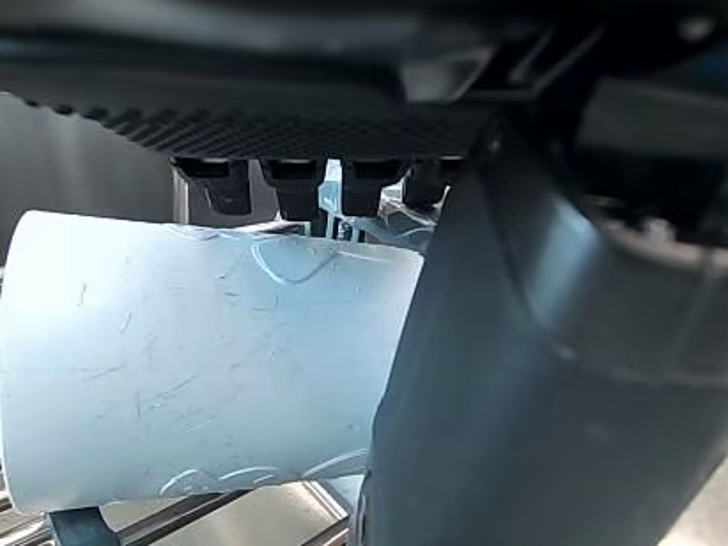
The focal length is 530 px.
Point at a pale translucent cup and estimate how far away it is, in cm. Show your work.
Pixel: (192, 357)
Endpoints: (191, 493), (215, 230)
Apparent size = √((215 - 191)² + (493 - 230)²) = 264 px
Physical size ≈ 4.9 cm
Depth = focal length × physical size / apparent size = 530 × 4.9 / 264 = 9.8 cm
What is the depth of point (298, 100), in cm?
5.8
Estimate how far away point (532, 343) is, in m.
0.051
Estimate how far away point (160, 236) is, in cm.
9.9
